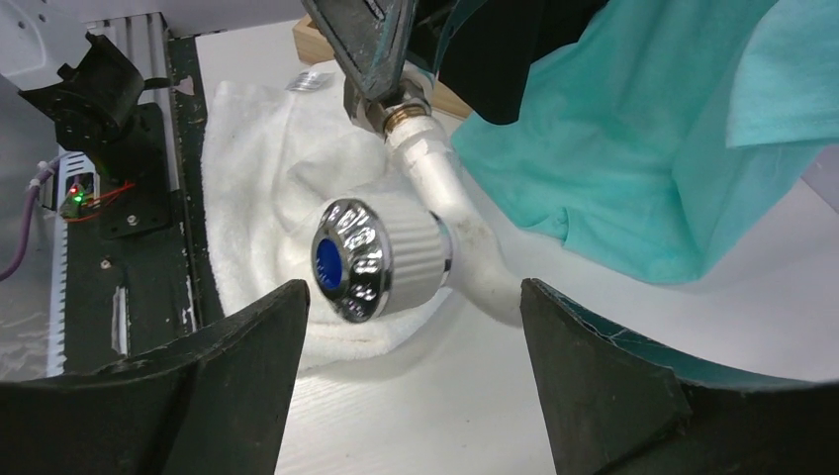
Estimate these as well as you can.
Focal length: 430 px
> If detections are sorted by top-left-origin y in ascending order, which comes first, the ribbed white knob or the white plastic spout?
the white plastic spout
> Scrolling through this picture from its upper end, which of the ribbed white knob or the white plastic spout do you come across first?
the white plastic spout
